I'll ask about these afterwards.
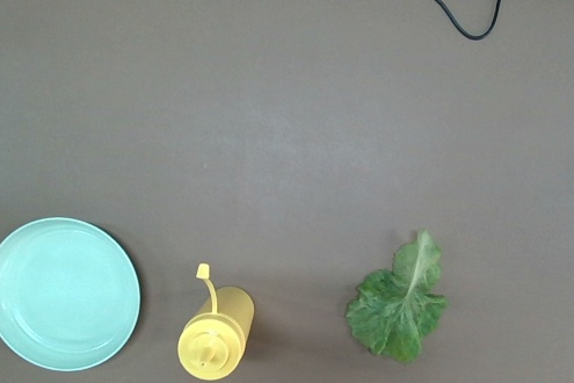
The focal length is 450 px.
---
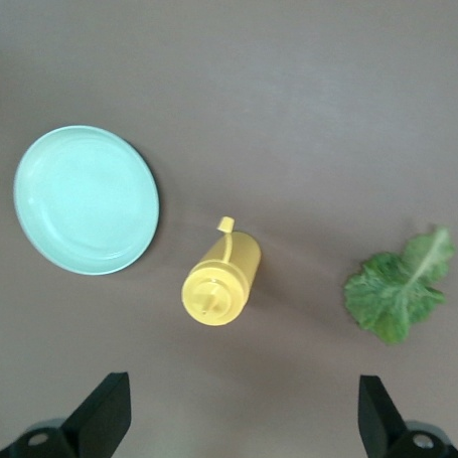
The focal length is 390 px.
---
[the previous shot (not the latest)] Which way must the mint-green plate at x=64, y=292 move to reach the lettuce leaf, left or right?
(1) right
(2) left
(1)
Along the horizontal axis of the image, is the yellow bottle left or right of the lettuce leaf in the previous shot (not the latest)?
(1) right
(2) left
(2)
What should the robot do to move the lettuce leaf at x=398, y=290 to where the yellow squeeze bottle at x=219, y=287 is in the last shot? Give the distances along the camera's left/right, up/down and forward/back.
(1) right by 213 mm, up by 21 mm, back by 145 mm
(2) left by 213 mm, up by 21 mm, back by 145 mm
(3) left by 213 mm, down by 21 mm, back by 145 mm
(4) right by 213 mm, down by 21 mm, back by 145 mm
(2)
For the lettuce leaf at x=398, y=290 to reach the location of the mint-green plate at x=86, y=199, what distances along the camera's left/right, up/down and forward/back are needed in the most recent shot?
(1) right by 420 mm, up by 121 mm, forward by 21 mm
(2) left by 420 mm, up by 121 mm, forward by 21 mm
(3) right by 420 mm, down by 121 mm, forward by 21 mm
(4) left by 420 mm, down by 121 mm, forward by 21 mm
(2)
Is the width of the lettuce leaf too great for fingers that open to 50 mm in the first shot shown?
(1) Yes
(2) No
(1)
